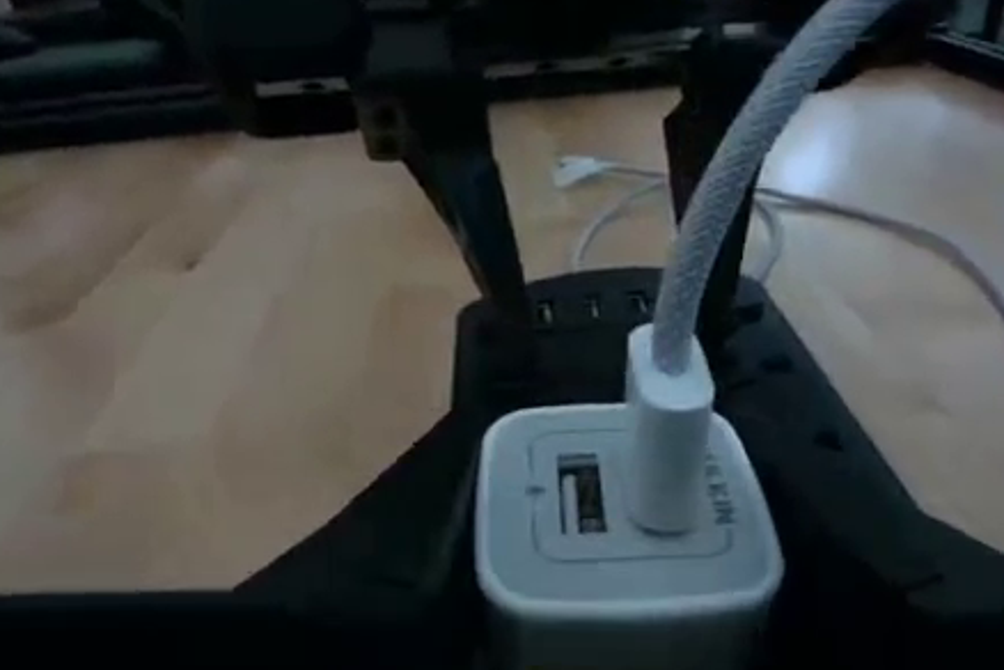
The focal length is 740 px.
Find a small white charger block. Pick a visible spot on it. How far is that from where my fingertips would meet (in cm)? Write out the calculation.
Where the fingertips would meet: pixel (604, 436), depth ~ 10.9 cm
Small white charger block: pixel (629, 606), depth ~ 7.0 cm
Forward = object depth - fingertip depth = 7.0 - 10.9 = -3.9 cm
Right of the fingertips ~ -0.1 cm
Down from the fingertips ~ 1.0 cm
Distance = sqrt(forward**2 + right**2 + down**2) = sqrt((-3.9)**2 + (-0.1)**2 + 1.0**2) = 4.0 cm
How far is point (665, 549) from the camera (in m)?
0.075
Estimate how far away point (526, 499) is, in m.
0.079
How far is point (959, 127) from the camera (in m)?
0.431
